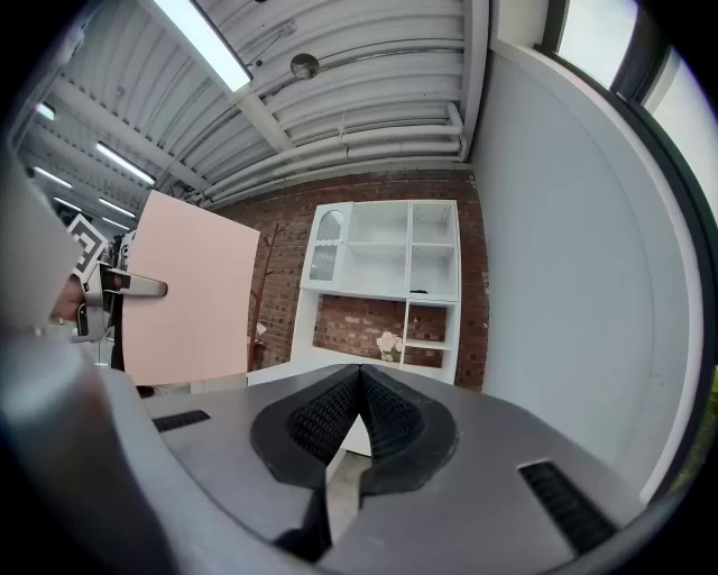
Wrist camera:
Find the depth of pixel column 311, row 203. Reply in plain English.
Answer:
Depth: 169 cm.
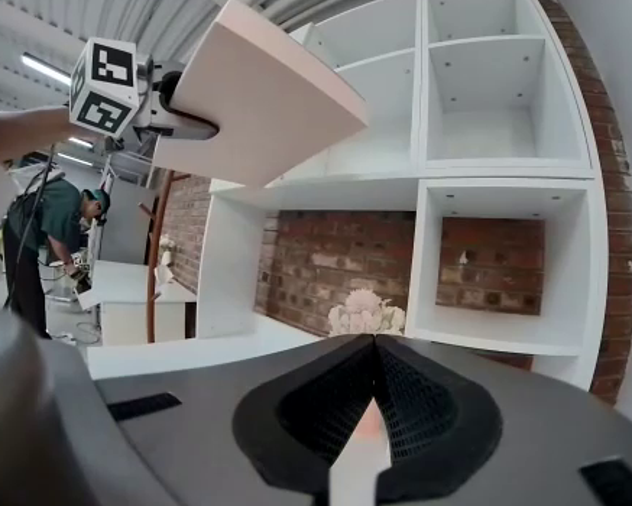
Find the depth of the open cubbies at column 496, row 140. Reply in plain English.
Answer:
Depth: 40 cm.
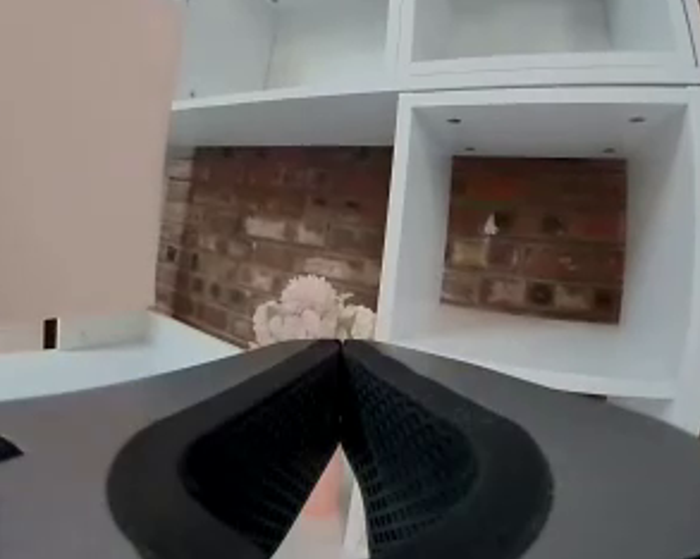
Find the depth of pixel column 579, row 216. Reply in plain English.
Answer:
Depth: 52 cm.
